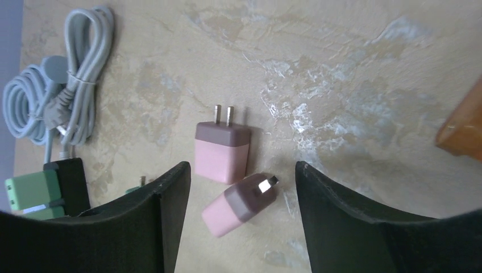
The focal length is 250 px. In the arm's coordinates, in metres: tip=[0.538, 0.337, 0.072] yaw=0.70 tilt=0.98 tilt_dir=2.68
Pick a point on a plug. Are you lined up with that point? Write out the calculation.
Plug: at (223, 137)
Where the gripper would land if lowered straight down: (279, 157)
Offset right in the picture ≈ -0.035 m
Offset up in the picture ≈ 0.016 m
Picture right, in the arm's axes = (cos(yaw), sin(yaw)) = (cos(0.70), sin(0.70)) = (0.765, 0.644)
Picture up, in the arm's axes = (-sin(yaw), cos(yaw)) = (-0.644, 0.765)
Move = offset right × picture right + offset up × picture up = -0.035 × (0.765, 0.644) + 0.016 × (-0.644, 0.765) = (-0.037, -0.010) m
Target = tip + move = (0.538, 0.337) + (-0.037, -0.010) = (0.501, 0.327) m
Distance to move = √((-0.037)² + (-0.010)²) = 0.038 m
Lined up (within 0.02 m)? 0.038 ≥ 0.02, so no
